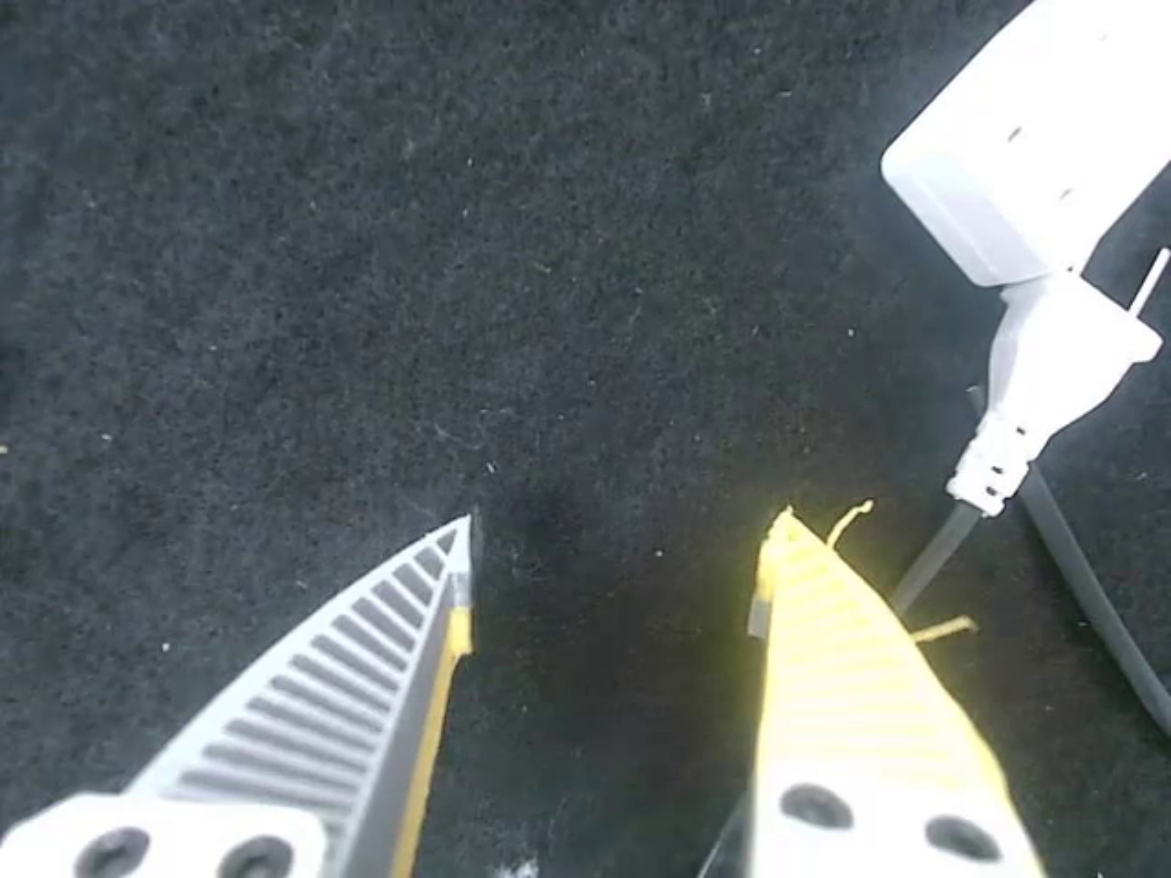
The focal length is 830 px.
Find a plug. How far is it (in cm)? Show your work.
Position in the image: (1067, 342)
Endpoints: (1004, 317), (1095, 407)
Span in the image = √((1095 − 1004)² + (407 − 317)²) = 128 px
Real span ≈ 2.0 cm
Depth = focal length × real span / span in the image = 830 × 2.0 / 128 = 13.0 cm
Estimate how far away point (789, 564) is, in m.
0.114
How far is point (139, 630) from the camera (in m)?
0.133
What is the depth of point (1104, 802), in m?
0.152
